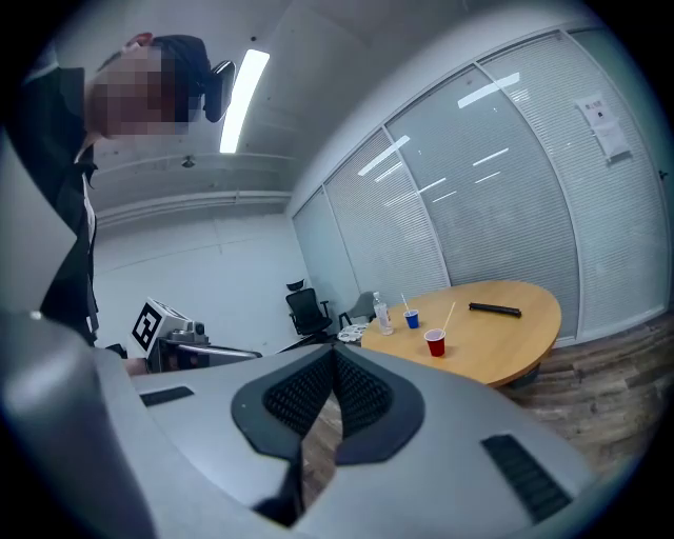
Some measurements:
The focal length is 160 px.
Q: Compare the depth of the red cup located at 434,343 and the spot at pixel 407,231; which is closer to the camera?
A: The red cup located at 434,343.
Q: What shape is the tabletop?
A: Rounded, like an oval
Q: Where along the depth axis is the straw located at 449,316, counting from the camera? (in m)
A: About 0.68m.
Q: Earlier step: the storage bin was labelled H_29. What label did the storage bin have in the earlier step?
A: H_29
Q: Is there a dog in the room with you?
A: No, I don't see a dog here.
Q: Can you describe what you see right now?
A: I see my gripper in front of a wooden table with cups and a bottle on it, in an office room with glass partitions and a person standing at the left.
